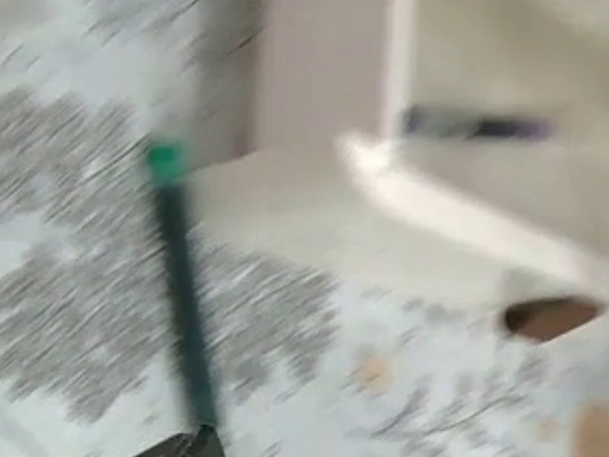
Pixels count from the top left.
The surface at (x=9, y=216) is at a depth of 26.6cm.
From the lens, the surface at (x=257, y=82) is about 32.4cm away.
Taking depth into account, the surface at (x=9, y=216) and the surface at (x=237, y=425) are 9.2cm apart.
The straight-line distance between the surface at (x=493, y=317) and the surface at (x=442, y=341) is 3.3cm.
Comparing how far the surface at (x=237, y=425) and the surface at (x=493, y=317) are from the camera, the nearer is the surface at (x=237, y=425).
